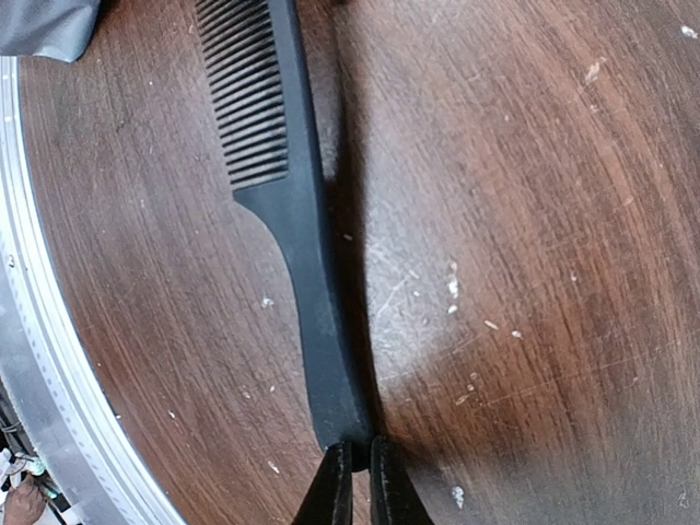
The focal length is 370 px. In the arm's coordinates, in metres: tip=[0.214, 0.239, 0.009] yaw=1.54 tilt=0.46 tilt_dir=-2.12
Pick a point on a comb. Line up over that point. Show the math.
Comb: at (252, 38)
Where the gripper would land: (361, 458)
Error right in the image ≈ -0.025 m
Error up in the image ≈ 0.110 m
Image right, in the arm's axes = (cos(yaw), sin(yaw)) = (cos(1.54), sin(1.54)) = (0.031, 1.000)
Image up, in the arm's axes = (-sin(yaw), cos(yaw)) = (-1.000, 0.031)
Move = error right × image right + error up × image up = -0.025 × (0.031, 1.000) + 0.110 × (-1.000, 0.031) = (-0.111, -0.022) m
Target = tip + move = (0.214, 0.239) + (-0.111, -0.022) = (0.103, 0.217) m
Length of the move = √((-0.111)² + (-0.022)²) = 0.113 m
Lined up before the move (within 0.02 m)? 0.113 ≥ 0.02, so no
